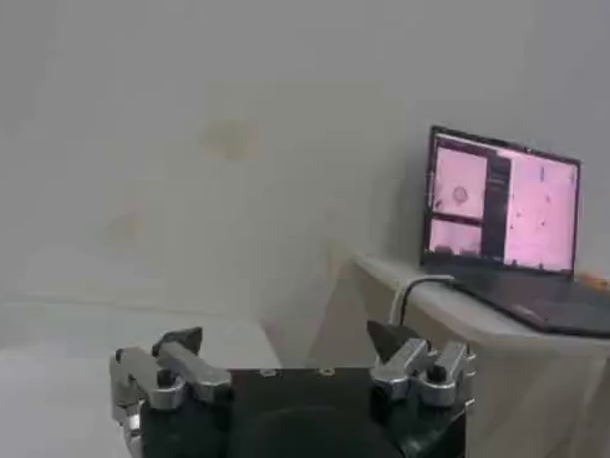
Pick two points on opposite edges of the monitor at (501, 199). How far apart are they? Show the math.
Actual size ≈ 23.1 cm
Opposite edges: (496, 264), (507, 143)
Size in pixels = √((507 − 496)² + (264 − 143)²) = 121 px
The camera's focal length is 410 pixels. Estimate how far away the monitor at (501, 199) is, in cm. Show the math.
Depth = focal length × actual size ÷ size in pixels = 410 × 23.1 ÷ 121 = 78.3 cm
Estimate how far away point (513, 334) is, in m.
0.453
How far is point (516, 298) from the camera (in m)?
0.580
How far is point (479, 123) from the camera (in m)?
0.792
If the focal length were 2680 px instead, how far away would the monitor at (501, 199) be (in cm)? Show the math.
Depth = focal length × actual size ÷ size in pixels = 2680 × 23.1 ÷ 121 = 511.6 cm
